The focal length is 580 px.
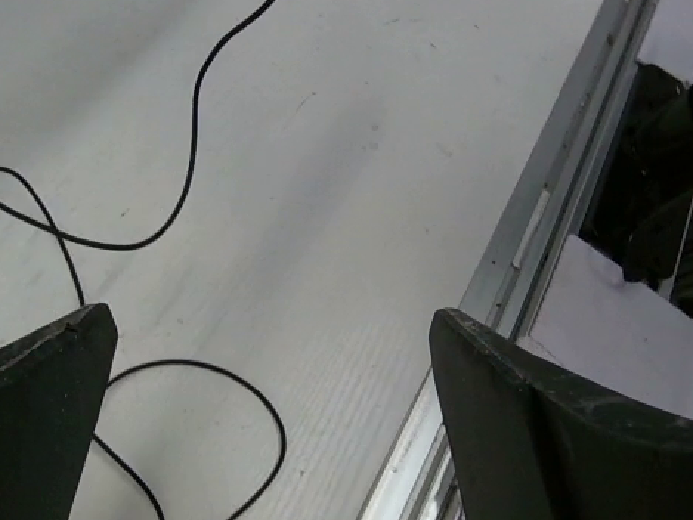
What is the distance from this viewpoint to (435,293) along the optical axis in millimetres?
369

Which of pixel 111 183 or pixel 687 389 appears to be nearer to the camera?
pixel 111 183

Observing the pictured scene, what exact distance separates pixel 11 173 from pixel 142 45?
0.127 m

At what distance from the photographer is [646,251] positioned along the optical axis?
1.399 ft

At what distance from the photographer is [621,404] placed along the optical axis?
3.54 inches

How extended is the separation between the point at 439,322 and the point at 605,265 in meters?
0.315

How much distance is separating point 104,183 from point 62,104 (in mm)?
63

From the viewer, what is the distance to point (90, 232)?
316 millimetres

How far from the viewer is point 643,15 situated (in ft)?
1.849

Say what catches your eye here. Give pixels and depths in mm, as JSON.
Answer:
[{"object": "table", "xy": [525, 265], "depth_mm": 403}]

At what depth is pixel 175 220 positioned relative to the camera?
0.335m

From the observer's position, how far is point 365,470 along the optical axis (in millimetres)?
312

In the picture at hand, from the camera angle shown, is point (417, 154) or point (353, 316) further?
point (417, 154)

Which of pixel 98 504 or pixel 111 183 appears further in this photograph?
pixel 111 183

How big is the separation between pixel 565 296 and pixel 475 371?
12.04 inches

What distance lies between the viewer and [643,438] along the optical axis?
69 mm

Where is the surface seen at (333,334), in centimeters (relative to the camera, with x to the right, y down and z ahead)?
(-0.8, 4.3, 33.7)

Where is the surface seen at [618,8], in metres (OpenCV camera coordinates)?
(0.255, -0.238, 0.567)
